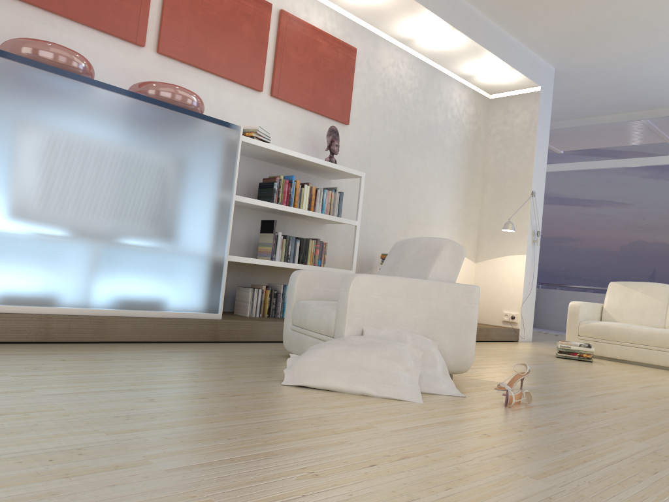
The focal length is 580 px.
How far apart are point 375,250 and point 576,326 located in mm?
2267

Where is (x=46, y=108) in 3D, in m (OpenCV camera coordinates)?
(-1.62, -0.80, 3.25)

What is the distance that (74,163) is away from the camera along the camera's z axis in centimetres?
337

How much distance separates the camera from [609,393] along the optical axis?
3.58 m

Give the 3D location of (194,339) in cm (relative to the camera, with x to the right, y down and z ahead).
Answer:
(-95, 60, 394)

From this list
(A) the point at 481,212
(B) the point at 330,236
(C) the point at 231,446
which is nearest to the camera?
(C) the point at 231,446

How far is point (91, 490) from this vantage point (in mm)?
1292

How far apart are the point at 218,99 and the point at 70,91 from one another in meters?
1.63

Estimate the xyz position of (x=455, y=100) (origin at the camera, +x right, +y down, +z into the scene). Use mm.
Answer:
(1510, -1878, 7258)

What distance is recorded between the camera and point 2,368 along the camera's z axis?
2.48m

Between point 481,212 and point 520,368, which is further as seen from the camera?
point 481,212

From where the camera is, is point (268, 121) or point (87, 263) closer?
point (87, 263)

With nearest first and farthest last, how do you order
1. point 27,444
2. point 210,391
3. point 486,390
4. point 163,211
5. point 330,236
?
point 27,444 → point 210,391 → point 486,390 → point 163,211 → point 330,236

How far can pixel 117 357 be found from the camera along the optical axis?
10.0 feet

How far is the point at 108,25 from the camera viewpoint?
4.12m

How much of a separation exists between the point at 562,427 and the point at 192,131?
2.87 metres

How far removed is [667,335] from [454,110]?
11.5 ft

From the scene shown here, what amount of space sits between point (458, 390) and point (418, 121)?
14.0 ft

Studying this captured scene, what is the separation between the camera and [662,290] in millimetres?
6202

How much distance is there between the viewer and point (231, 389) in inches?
99.8

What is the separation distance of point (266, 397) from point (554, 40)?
238 inches

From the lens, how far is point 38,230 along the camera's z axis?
3.24m
